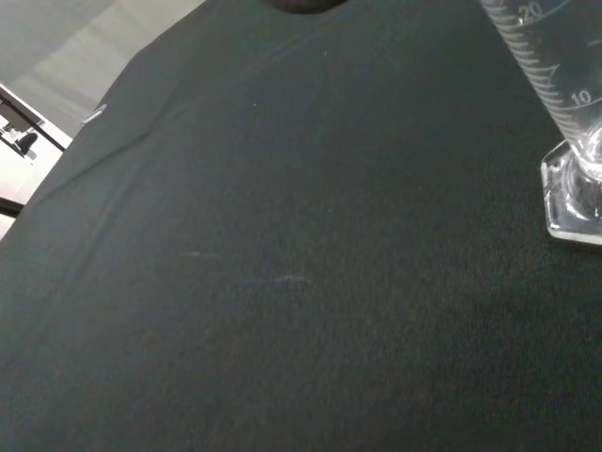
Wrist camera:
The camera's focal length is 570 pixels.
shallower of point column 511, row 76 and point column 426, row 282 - Point column 426, row 282
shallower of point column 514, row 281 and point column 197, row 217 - Point column 514, row 281
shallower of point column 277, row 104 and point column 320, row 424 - Point column 320, row 424
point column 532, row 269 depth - 18.1 cm
